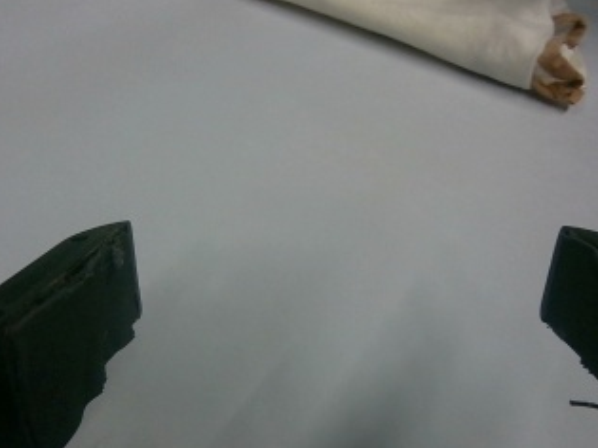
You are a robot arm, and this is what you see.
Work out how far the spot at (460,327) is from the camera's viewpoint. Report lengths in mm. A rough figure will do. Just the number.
150
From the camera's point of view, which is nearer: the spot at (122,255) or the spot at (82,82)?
spot at (122,255)
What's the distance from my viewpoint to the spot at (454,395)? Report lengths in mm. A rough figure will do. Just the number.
135
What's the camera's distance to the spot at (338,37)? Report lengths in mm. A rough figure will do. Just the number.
280
